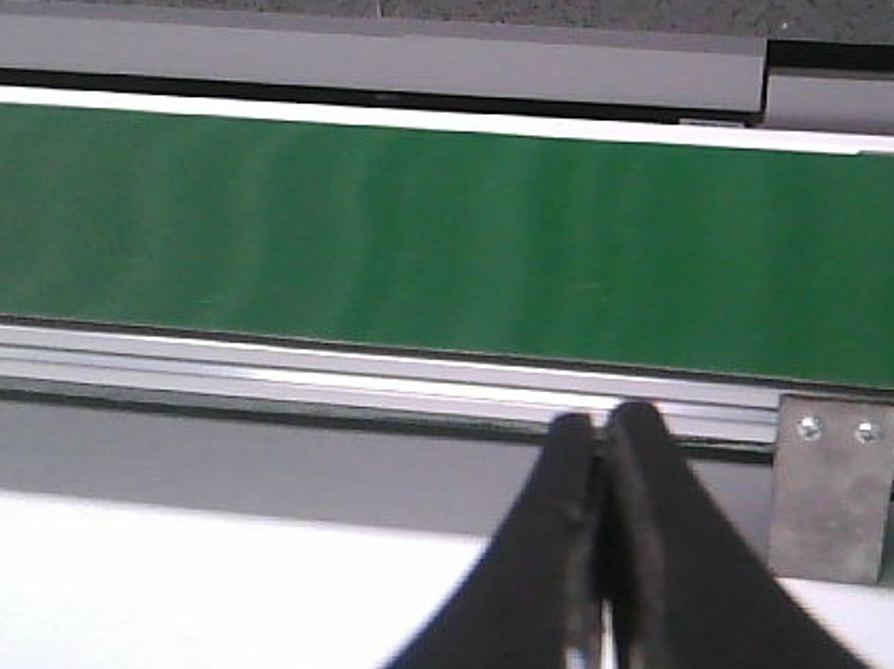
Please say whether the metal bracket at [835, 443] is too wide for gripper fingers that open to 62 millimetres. no
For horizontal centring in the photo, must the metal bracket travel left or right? left
